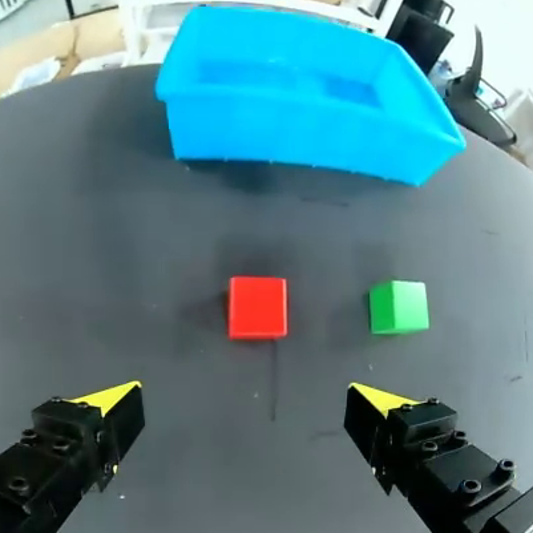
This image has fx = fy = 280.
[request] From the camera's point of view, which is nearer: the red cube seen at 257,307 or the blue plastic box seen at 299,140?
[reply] Closer: the red cube
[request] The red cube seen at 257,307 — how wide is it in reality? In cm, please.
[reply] Somewhere near 3.1cm.
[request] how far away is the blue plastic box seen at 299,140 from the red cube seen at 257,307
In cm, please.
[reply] They're about 12.2cm apart.
